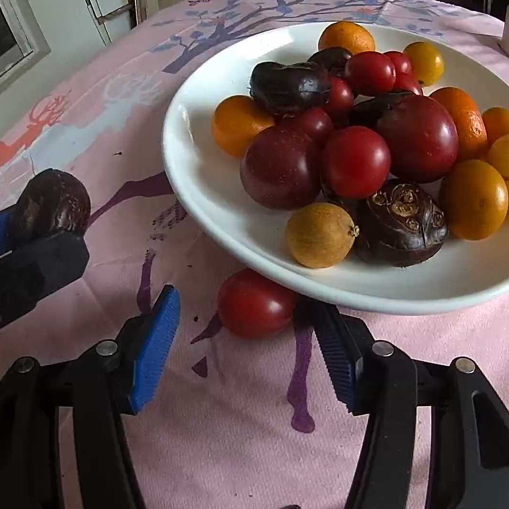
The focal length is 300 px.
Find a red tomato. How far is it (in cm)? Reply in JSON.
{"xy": [256, 304], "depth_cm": 10.8}
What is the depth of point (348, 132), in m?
0.11
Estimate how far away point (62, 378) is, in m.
0.07
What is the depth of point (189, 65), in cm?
29.0
